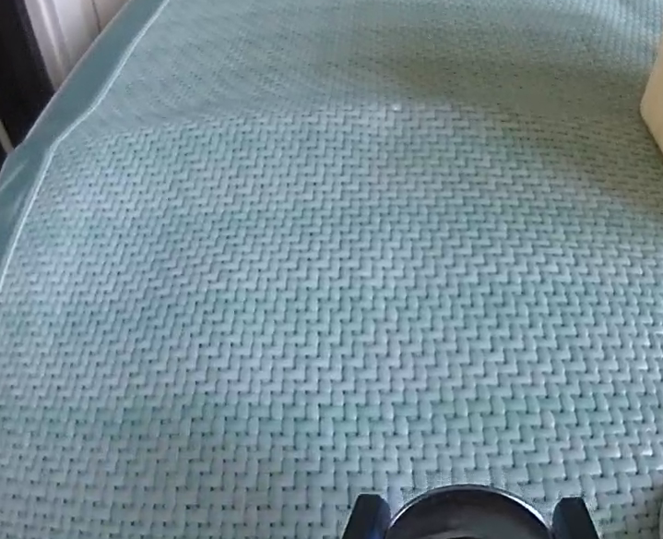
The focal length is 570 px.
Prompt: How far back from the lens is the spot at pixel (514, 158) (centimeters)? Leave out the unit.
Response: 24.8

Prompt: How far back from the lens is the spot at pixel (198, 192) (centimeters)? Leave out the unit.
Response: 25.0

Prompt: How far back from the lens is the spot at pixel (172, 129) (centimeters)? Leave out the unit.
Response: 27.9

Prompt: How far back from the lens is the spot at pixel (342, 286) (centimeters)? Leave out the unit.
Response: 20.7

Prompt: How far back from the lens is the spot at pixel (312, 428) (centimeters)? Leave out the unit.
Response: 17.2

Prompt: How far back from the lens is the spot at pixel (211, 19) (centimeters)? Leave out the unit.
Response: 38.2

